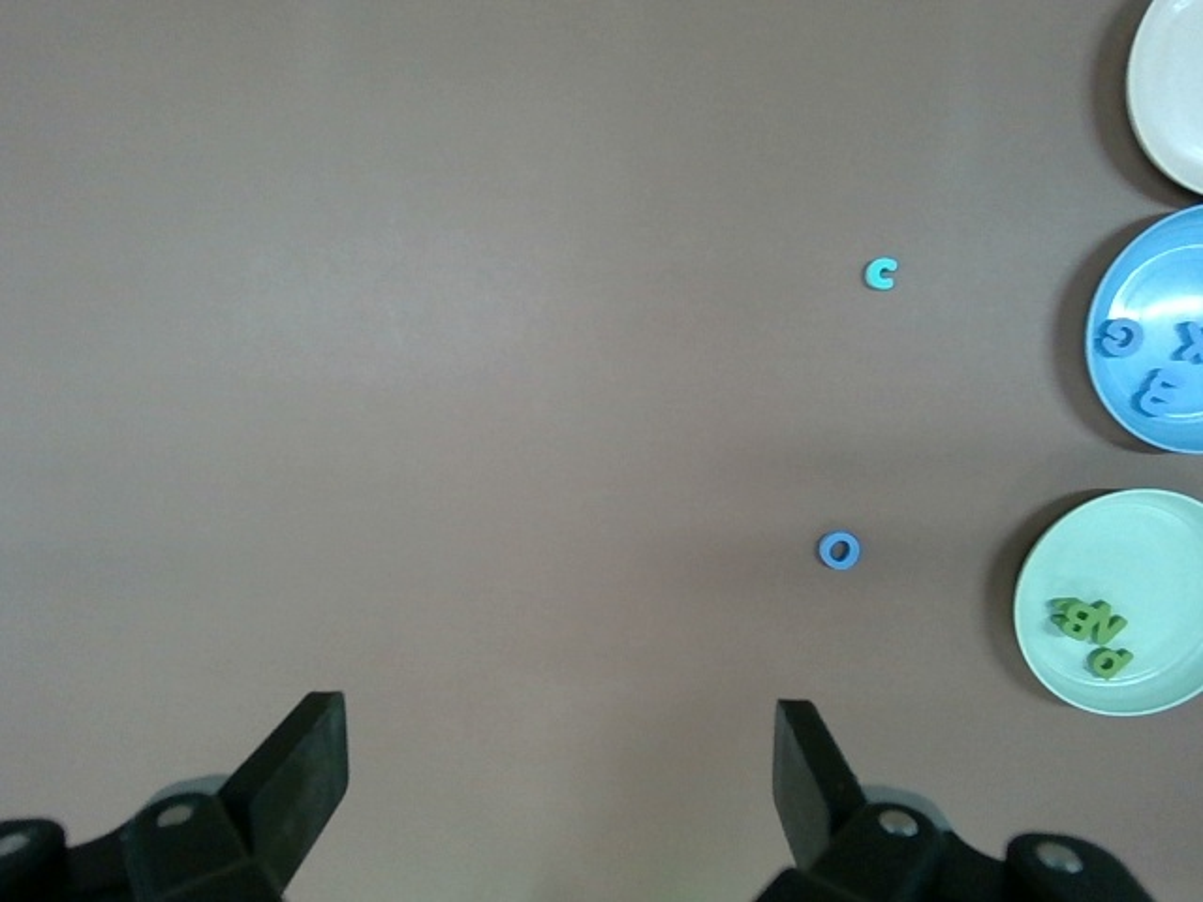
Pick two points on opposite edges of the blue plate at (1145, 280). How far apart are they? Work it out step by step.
Actual span ≈ 16.7 cm
Edges: (1143, 232), (1143, 440)
Span in the image = 440 - 232 = 208 px
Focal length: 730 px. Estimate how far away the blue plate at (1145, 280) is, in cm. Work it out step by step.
Depth = focal length * actual span / span in the image = 730 * 16.7 / 208 = 58.6 cm
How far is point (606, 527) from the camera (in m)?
0.64
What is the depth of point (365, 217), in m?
0.60
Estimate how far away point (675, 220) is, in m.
0.60
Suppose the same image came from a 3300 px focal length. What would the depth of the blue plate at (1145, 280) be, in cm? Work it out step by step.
Depth = focal length * actual span / span in the image = 3300 * 16.7 / 208 = 265.0 cm
